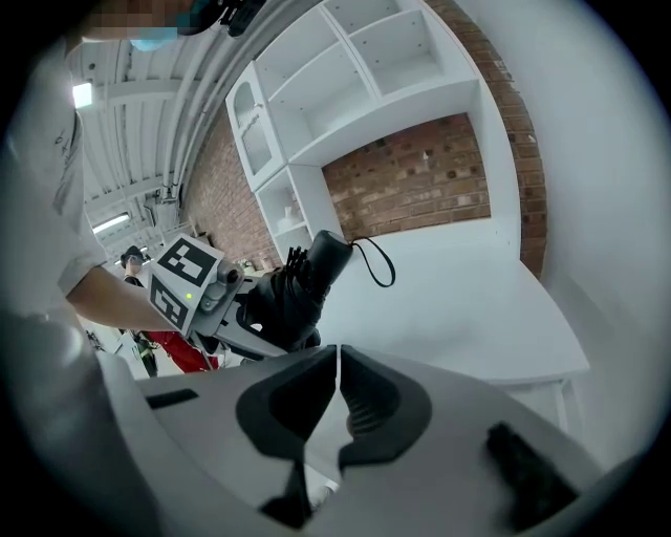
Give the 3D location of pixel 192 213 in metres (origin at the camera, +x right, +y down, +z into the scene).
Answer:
(-2.862, -1.024, 2.405)

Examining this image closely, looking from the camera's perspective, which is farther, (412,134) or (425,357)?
(412,134)

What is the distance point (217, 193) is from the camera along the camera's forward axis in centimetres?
158.0

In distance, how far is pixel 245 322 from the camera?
171mm

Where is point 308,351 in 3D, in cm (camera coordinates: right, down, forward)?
(-1.9, 5.9, 9.8)

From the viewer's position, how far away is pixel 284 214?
87.0 cm

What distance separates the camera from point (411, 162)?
1.992ft

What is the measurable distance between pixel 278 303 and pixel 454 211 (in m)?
0.80

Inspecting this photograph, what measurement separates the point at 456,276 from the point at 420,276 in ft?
0.34

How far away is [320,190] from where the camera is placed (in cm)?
73.2

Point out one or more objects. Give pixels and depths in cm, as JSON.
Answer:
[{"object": "umbrella", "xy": [305, 284], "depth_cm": 15.4}, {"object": "brick wall", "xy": [409, 179], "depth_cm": 64.9}]

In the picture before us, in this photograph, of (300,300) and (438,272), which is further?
(438,272)

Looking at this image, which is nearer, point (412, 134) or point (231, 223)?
point (412, 134)

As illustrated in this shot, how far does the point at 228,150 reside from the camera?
1.20 metres

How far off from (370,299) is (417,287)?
137 millimetres

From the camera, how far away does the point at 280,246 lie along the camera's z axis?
85.0 cm

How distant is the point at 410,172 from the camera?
2.071 feet

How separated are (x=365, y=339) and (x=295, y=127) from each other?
91.0cm
